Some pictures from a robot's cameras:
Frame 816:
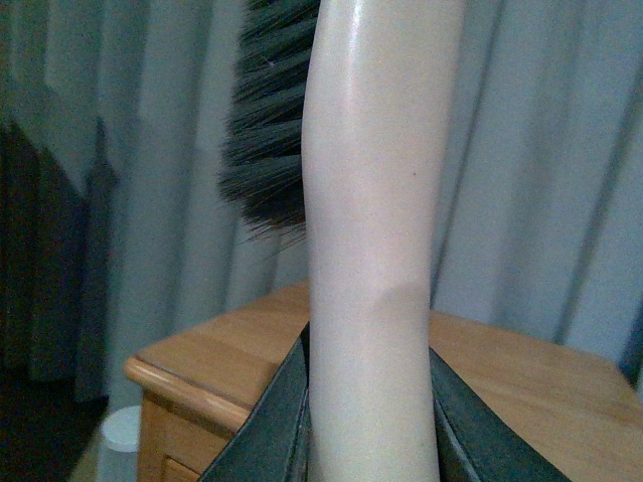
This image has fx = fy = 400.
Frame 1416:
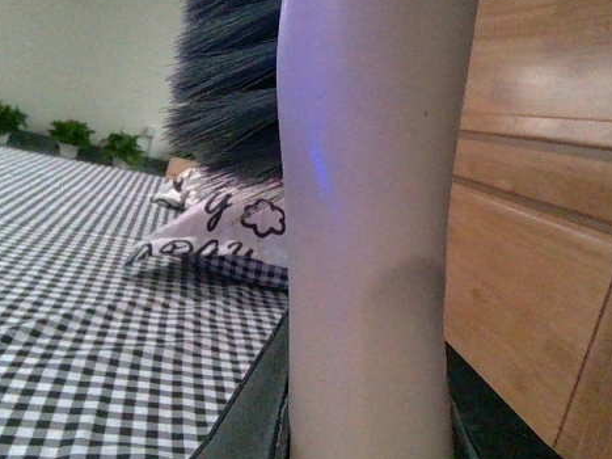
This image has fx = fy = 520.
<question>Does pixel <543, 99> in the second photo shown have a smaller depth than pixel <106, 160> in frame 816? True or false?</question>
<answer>True.</answer>
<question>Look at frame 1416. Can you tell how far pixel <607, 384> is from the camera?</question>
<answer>407 mm.</answer>
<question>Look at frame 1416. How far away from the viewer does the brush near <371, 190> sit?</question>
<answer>70 mm.</answer>
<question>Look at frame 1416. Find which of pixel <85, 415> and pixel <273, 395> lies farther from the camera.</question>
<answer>Pixel <85, 415>.</answer>
